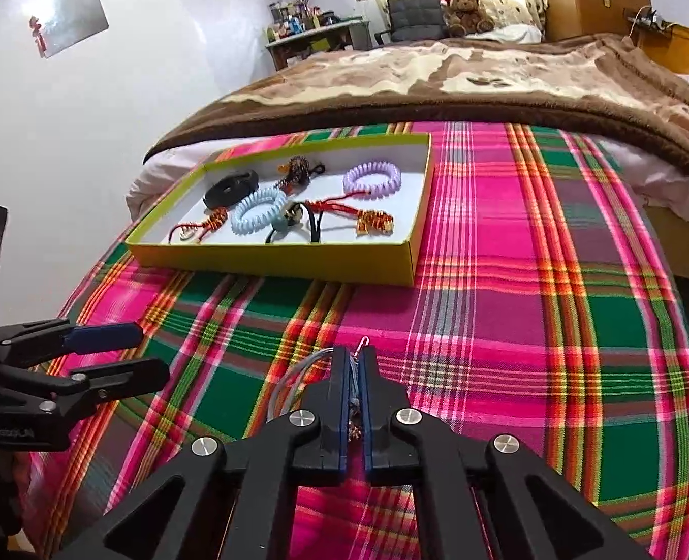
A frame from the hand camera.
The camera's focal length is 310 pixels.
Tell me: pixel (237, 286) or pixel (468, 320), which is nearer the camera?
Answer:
pixel (468, 320)
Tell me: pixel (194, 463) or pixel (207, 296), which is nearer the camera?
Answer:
pixel (194, 463)
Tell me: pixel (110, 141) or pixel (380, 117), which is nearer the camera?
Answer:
pixel (380, 117)
